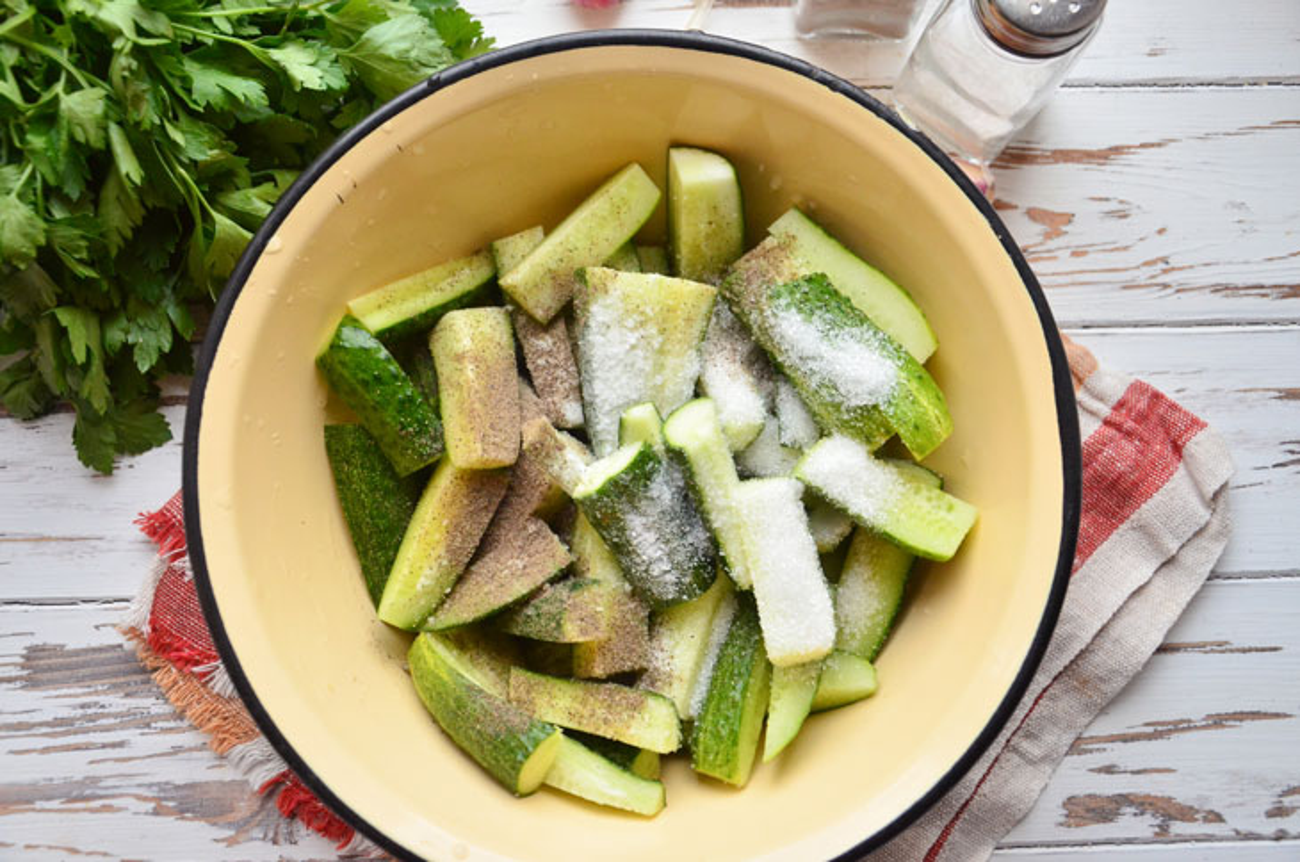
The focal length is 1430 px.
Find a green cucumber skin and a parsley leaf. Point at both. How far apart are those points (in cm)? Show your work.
Green cucumber skin: at (734, 702), depth ≈ 45.0 cm
Parsley leaf: at (398, 54), depth ≈ 46.5 cm
Gap across the image ≈ 23.4 cm
Depth gap = 46.5 - 45.0 = 1.5 cm
Total distance = √(gap across the image² + depth gap²) = √(23.4² + 1.5²) = 23.4 cm
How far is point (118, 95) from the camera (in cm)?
44.0
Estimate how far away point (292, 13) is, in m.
0.466
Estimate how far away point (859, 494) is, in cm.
44.8
